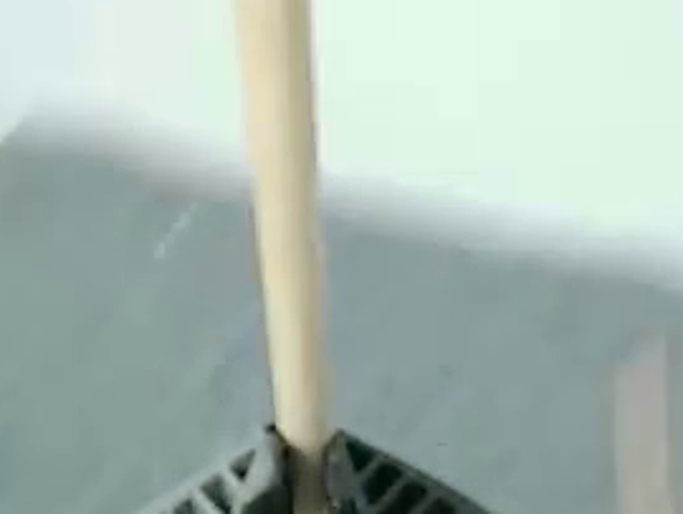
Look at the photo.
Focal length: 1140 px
Q: What is the depth value of the spot at pixel (411, 338)? Give it in cm. Leave out the unit.
A: 52.4
Q: Is the spot at pixel (160, 178) less than 40 cm from the camera? (Y/N)
A: N
Q: Checking: how far is the spot at pixel (507, 18) from my camera right now? Give it in cm. Leave out the unit.
A: 56.7
Q: Is the spot at pixel (206, 269) out past 100 cm from the camera? (Y/N)
A: N
Q: Which of these is closer to the viewer: the spot at pixel (178, 421) or the spot at pixel (446, 160)?
A: spot at pixel (178, 421)
